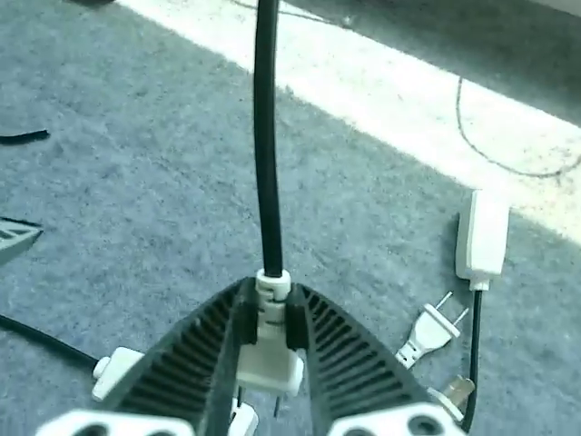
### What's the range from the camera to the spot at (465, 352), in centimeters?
22.9 cm

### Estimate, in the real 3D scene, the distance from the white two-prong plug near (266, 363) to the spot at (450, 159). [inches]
8.3 in

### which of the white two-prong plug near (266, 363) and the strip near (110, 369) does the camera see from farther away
the strip

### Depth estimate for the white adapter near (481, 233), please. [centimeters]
22.9 cm

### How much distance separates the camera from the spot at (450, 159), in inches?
11.2 in

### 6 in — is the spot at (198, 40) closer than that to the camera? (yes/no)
no

